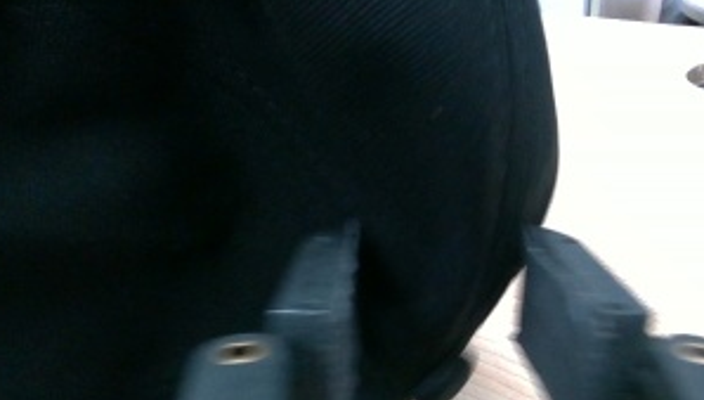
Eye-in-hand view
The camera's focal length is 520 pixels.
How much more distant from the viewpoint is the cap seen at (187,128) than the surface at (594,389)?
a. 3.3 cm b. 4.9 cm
b. 4.9 cm
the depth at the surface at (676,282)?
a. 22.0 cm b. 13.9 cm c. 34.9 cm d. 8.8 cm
a. 22.0 cm
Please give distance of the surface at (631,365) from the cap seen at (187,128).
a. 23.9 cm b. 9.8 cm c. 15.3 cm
b. 9.8 cm
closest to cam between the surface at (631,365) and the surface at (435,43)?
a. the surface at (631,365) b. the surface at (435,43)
a. the surface at (631,365)
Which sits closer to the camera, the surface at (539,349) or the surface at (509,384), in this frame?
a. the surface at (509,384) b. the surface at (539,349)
b. the surface at (539,349)
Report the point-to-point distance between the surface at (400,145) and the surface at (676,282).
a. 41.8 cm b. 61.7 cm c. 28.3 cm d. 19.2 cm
d. 19.2 cm
